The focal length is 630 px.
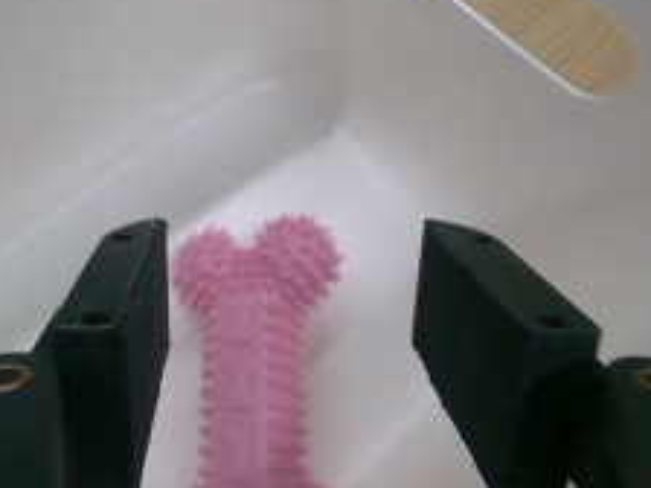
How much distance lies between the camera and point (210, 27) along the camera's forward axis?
0.227 m

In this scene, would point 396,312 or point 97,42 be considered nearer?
point 97,42

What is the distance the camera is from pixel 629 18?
0.168 m

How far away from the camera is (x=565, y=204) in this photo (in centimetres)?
21.6

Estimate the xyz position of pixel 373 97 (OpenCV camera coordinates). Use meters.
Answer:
(0.018, -0.058, 0.255)

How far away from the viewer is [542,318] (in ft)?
0.260

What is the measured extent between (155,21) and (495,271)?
16.3cm

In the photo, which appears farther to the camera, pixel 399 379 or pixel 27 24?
pixel 399 379

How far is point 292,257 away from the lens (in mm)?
215

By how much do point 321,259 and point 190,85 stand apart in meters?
0.088

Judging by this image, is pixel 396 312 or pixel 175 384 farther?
pixel 396 312

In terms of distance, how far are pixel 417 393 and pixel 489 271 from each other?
15.8cm

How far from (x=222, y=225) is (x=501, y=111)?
0.356 feet

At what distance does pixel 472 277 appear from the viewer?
89mm

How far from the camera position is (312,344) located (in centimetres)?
23.9

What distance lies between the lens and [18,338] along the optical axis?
217 millimetres

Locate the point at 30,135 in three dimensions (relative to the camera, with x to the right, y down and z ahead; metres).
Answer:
(-0.100, -0.037, 0.201)
